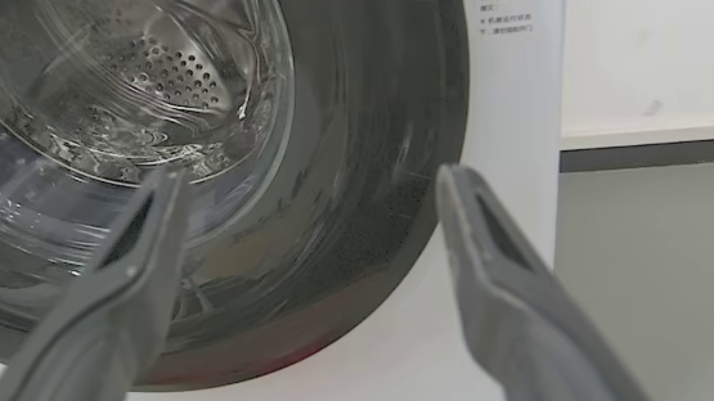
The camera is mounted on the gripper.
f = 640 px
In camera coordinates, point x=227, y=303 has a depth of 45.6 centimetres.
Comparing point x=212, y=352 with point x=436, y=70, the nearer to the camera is point x=436, y=70.
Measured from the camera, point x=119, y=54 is 43.3 centimetres away.
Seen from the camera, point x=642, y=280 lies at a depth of 85.5 centimetres.
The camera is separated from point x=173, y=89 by 44.3 centimetres.
